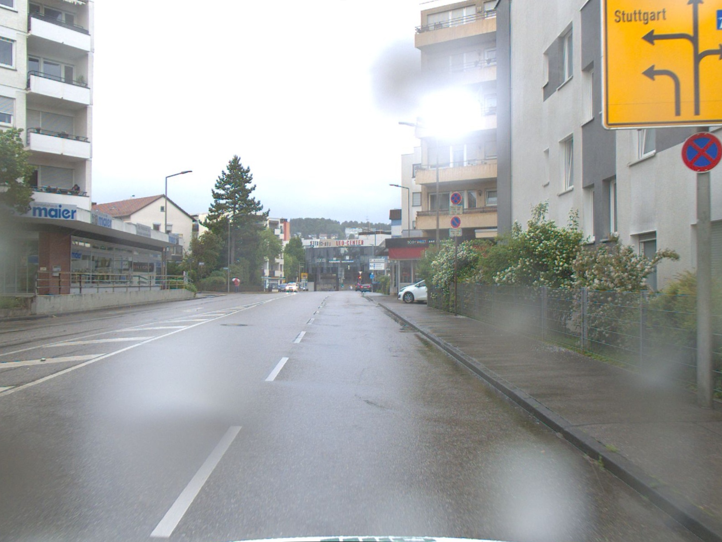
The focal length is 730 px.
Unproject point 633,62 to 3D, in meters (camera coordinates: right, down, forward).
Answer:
(2.90, -2.12, 7.84)

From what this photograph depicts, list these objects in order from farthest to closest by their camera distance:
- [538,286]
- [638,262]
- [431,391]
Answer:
[538,286] → [638,262] → [431,391]

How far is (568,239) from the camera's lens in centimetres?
1688

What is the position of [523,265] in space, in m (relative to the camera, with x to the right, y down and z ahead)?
(3.77, -0.12, 16.99)

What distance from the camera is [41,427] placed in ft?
23.1

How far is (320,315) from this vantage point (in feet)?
87.7

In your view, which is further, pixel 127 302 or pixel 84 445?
pixel 127 302

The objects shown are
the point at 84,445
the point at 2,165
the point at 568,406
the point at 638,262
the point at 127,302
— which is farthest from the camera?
the point at 127,302

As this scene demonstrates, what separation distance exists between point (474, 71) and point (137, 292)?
113 feet

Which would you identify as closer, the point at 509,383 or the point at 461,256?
the point at 509,383

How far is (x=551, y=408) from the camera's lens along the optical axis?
810cm

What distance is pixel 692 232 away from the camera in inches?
516

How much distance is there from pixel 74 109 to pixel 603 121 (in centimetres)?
3697

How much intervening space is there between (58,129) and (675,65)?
123 ft

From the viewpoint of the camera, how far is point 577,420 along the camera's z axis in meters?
7.27

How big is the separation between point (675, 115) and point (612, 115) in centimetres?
64

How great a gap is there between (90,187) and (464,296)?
23.3 metres

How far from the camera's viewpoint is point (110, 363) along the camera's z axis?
37.8ft

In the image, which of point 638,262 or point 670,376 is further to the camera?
point 638,262

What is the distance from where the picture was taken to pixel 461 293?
2616cm

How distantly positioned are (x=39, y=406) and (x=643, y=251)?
10070 mm

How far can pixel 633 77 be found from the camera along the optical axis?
7.84m

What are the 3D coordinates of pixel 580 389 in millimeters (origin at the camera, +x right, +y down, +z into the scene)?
(2701, 1387, 9061)
